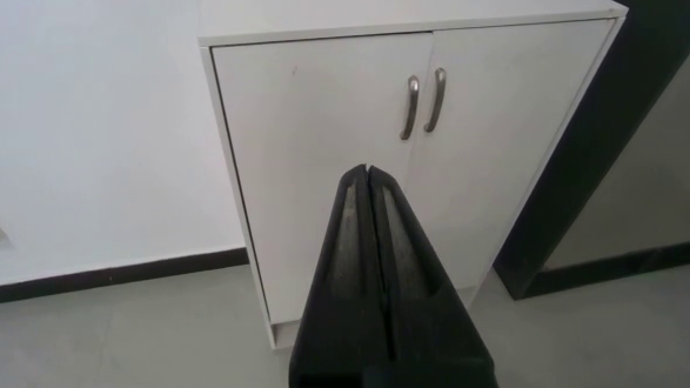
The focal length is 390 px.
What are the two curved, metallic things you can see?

They are door handles.

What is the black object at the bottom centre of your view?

Your gripper

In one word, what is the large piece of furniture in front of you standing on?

Floor

Tell me how far it is between the surface at (x=409, y=168) and the white cabinet at (x=349, y=132).

12.3 centimetres

Next: the surface at (x=249, y=358) or the white cabinet at (x=349, y=132), which is closer to the camera?

The white cabinet at (x=349, y=132)

What is the Euclidean distance between the surface at (x=609, y=252) and the surface at (x=518, y=42)?

76.0 centimetres

quick check: the surface at (x=73, y=42) or the surface at (x=609, y=252) closer to cam?

The surface at (x=73, y=42)

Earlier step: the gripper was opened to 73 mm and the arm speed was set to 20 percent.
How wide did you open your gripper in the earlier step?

I opened my gripper to 73 mm.

